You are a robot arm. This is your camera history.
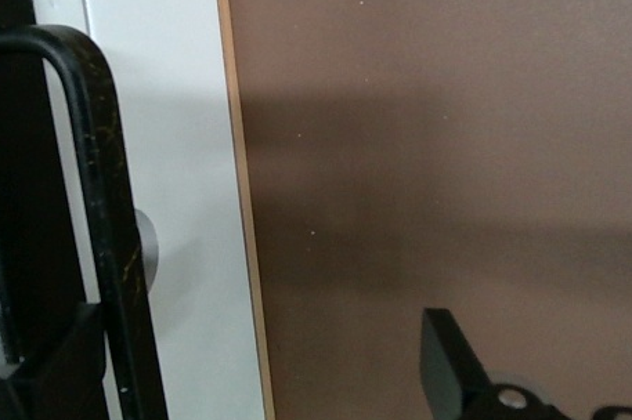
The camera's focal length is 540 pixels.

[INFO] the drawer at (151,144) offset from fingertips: Left 0.050 m, up 0.054 m, forward 0.060 m
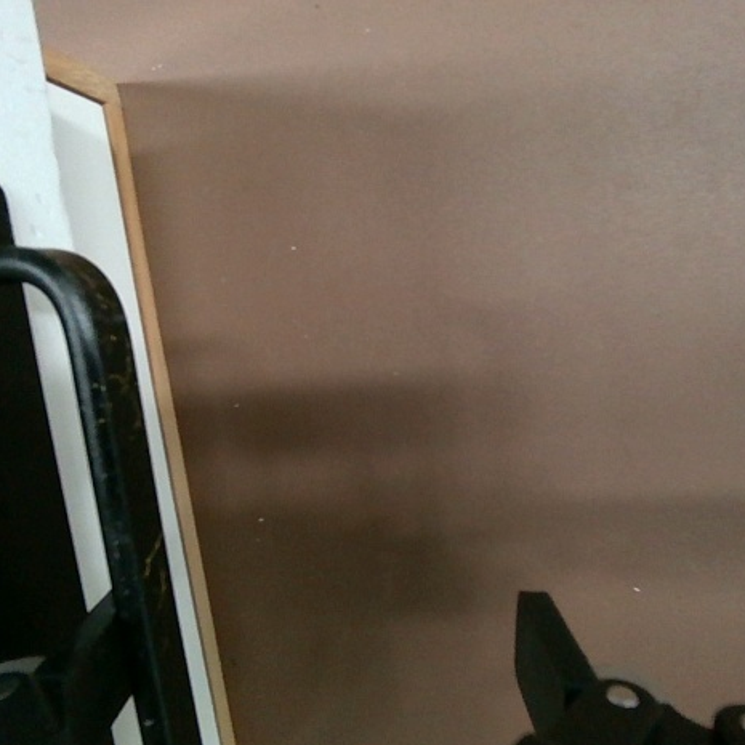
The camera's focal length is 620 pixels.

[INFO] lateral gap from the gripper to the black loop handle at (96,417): Left 0.043 m
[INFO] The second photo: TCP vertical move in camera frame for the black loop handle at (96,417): Up
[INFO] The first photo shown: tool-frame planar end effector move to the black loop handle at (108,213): Left 0.039 m, up 0.044 m
